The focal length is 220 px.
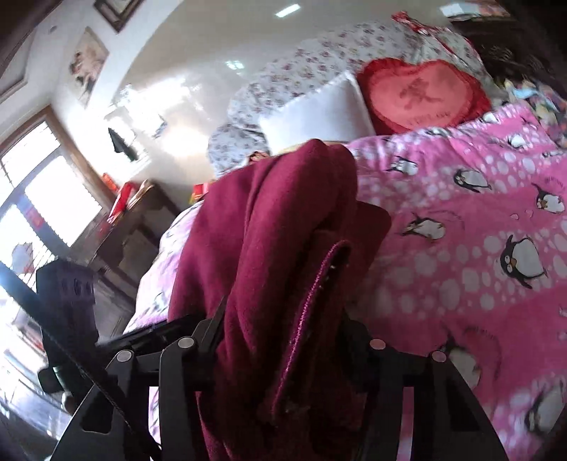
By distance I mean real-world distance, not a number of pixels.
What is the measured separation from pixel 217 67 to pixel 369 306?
1.31 m

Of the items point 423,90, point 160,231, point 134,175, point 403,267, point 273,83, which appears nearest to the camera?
point 403,267

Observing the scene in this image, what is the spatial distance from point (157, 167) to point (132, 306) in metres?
1.55

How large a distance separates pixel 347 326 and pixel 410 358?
32 millimetres

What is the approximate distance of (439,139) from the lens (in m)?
0.24

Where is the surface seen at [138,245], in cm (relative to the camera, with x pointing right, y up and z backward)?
(-168.1, -1.7, -221.4)

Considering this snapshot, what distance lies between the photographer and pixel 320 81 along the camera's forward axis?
2.001ft

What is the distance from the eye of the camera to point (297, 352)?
2.79 inches

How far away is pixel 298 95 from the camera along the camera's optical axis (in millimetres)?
672

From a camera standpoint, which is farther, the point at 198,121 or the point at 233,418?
the point at 198,121

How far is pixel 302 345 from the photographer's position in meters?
0.07

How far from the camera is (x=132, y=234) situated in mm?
2140

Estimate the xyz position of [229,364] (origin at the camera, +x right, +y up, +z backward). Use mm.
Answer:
(-19, -45, -72)

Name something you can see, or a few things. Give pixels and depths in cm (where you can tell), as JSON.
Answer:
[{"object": "red heart cushion", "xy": [422, 96], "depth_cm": 40.6}, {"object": "dark wooden cabinet", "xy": [135, 227]}]

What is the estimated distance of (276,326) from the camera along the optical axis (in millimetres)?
79

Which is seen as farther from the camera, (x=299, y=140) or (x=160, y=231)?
(x=160, y=231)

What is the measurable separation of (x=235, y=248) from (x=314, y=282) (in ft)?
0.28

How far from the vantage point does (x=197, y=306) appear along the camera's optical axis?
0.513 ft
